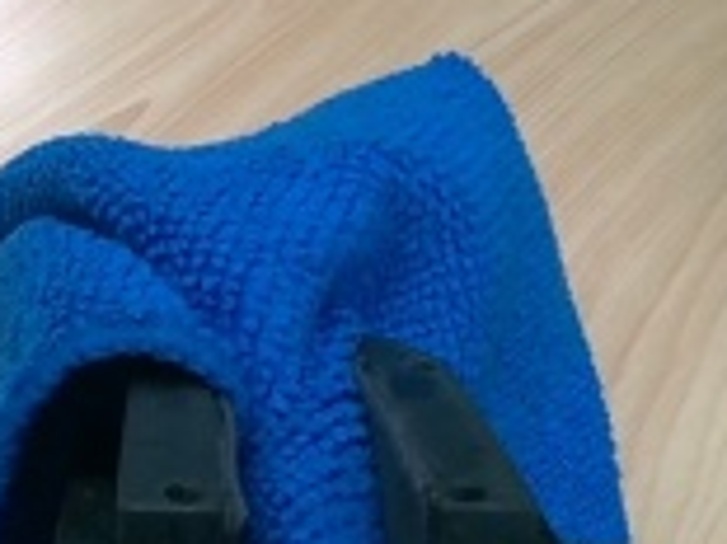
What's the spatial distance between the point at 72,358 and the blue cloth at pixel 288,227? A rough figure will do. That's roughly 0.03m.
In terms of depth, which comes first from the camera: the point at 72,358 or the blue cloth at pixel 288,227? The point at 72,358 is closer.
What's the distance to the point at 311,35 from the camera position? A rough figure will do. 0.35m, roughly.
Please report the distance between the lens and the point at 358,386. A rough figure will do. Its depth is about 0.10m.
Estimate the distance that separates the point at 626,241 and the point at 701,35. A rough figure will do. Roughly 0.11m in a straight line.
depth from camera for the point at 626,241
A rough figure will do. Roughly 0.31m.
